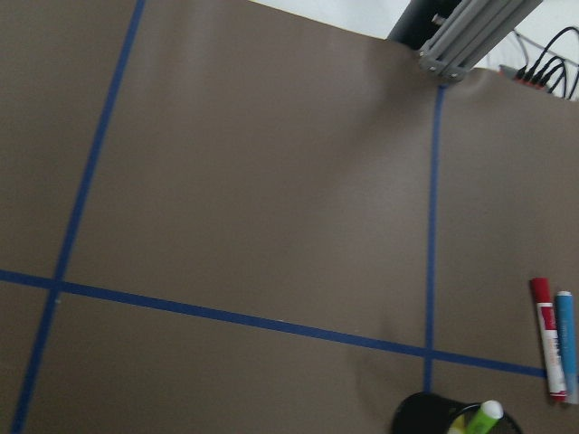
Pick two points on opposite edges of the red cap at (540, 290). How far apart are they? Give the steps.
True span ~ 3.0 cm
Opposite edges: (539, 278), (542, 302)
Span in pixels = sqrt((542 - 539)**2 + (302 - 278)**2) = 24 px
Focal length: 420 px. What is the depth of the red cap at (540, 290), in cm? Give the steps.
Depth = focal length * true span / span in pixels = 420 * 3.0 / 24 = 52.5 cm
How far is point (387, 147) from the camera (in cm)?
52.8
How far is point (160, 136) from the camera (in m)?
0.476
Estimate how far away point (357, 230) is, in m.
0.494
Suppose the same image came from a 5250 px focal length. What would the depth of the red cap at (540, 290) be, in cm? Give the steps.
Depth = focal length * true span / span in pixels = 5250 * 3.0 / 24 = 656.2 cm
